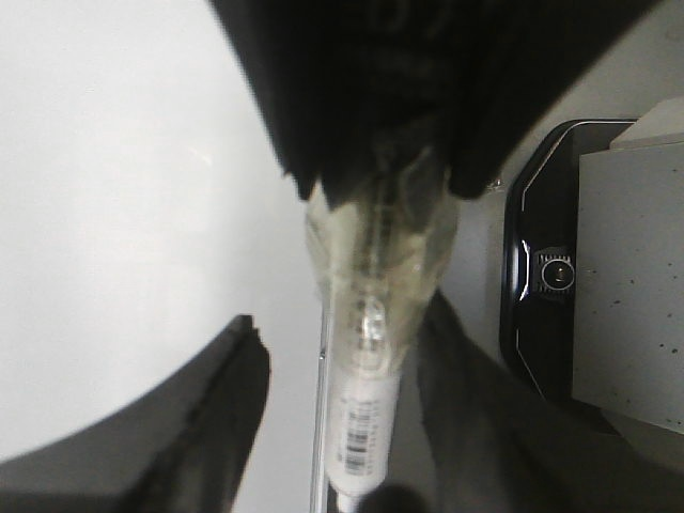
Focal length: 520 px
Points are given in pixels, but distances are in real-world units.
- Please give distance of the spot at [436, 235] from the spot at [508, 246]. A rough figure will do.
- 0.96 metres
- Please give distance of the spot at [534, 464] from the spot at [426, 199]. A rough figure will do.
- 0.04 metres
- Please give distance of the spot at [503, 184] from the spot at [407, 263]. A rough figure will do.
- 1.00 metres
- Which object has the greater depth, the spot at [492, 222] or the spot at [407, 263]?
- The spot at [492, 222]
